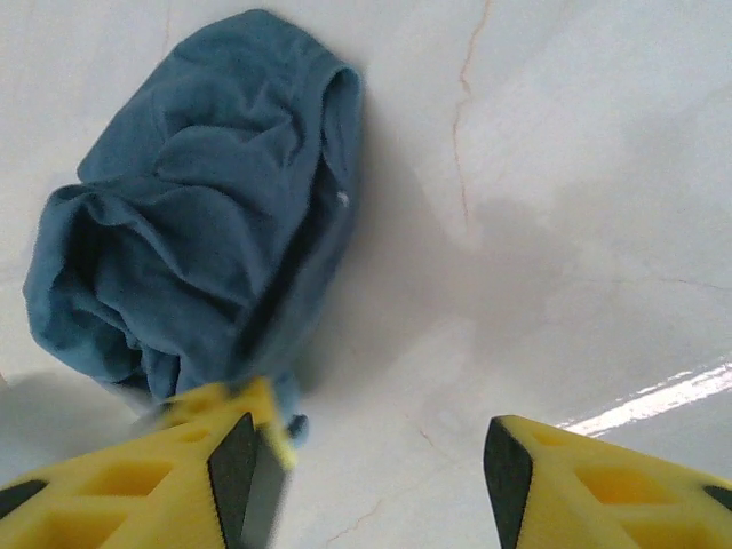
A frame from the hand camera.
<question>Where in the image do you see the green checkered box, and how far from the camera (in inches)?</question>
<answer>I can't see the green checkered box here.</answer>
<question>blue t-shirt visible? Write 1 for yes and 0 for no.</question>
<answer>1</answer>
